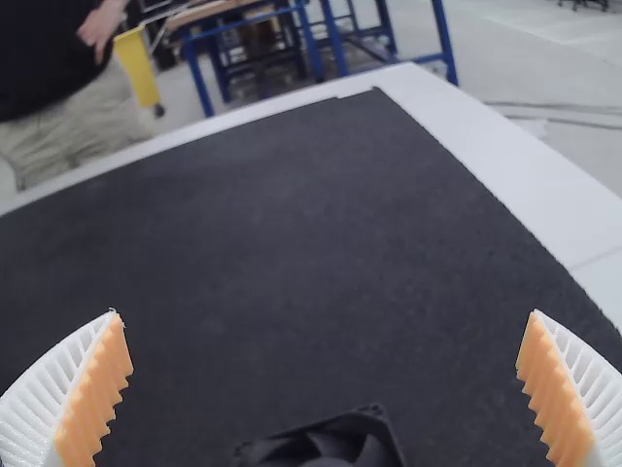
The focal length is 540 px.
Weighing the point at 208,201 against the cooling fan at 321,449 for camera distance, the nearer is the cooling fan at 321,449.
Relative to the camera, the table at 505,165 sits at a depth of 22.7 inches.
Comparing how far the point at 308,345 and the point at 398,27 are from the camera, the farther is the point at 398,27.
